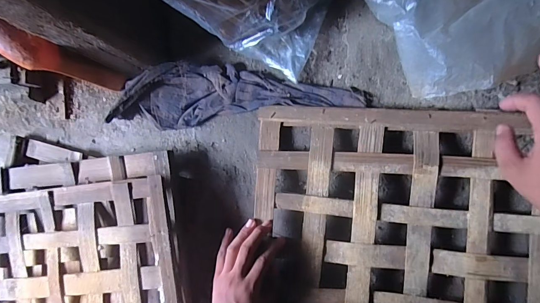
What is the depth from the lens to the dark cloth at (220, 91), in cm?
46.1
